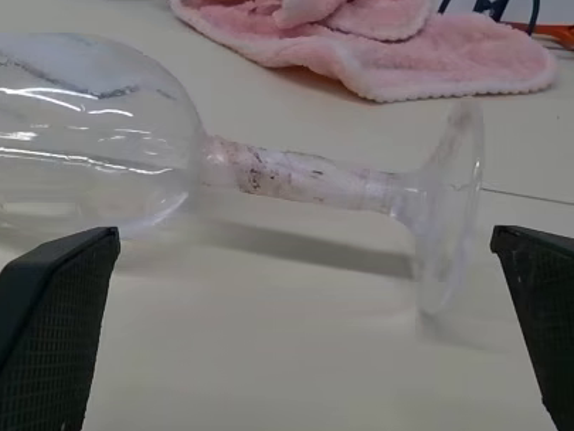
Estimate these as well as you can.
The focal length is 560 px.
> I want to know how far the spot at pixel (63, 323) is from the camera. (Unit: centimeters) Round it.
7 cm
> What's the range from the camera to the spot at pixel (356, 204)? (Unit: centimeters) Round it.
20 cm
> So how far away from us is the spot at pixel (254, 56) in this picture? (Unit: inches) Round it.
16 in
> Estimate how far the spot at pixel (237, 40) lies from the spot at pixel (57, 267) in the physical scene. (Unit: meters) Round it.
0.36 m
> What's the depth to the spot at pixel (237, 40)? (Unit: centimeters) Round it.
41 cm
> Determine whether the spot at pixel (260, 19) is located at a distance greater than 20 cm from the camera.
yes
